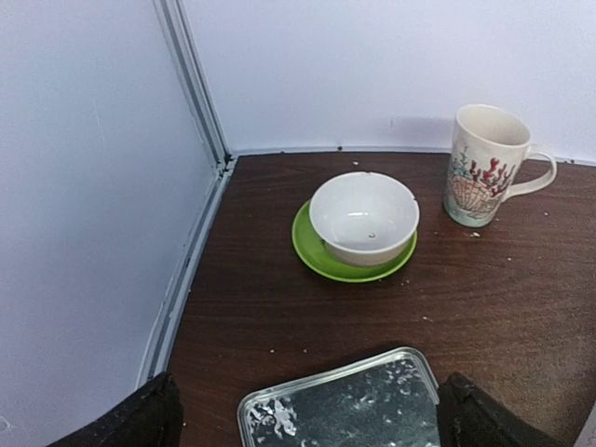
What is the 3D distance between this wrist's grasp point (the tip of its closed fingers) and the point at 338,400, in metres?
0.204

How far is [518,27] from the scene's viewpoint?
0.322m

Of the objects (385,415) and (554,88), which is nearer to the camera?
(385,415)

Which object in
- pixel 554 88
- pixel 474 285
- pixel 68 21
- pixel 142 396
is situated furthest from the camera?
pixel 554 88

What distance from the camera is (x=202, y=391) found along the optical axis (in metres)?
0.283

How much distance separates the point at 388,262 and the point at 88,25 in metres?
0.424

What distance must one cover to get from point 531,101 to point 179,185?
597 mm

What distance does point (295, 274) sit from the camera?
365 mm

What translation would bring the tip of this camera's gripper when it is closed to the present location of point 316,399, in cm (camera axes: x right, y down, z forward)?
(0.8, 10.5, 17.5)

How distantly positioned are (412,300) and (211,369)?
0.748ft

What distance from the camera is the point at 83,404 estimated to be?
0.227 meters

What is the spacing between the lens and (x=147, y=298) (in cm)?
36.3

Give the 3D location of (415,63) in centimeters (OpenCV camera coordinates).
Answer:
(16.7, -25.6, 40.9)

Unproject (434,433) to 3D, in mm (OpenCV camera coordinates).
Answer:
(117, 183, 229)

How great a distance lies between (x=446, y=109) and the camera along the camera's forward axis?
45.7cm

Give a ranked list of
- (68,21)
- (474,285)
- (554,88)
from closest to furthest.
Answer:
(68,21) → (474,285) → (554,88)

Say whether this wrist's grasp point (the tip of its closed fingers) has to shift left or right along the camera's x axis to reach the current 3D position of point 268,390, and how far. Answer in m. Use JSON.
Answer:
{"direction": "left", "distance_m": 0.037}

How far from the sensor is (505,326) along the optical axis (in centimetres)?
28.6

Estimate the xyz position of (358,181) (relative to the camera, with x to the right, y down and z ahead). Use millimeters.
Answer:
(62, -61, 364)

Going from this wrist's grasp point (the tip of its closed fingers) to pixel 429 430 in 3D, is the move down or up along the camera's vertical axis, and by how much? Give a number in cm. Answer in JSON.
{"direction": "down", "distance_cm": 12.7}

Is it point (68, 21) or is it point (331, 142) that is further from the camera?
point (331, 142)

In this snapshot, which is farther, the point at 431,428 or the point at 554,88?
the point at 554,88

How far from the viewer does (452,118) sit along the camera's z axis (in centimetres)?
46.9

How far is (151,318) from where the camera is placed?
14.46 inches

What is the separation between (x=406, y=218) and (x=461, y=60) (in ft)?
0.925

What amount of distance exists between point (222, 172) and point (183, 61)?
20.6cm

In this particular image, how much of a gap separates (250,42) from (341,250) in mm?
348
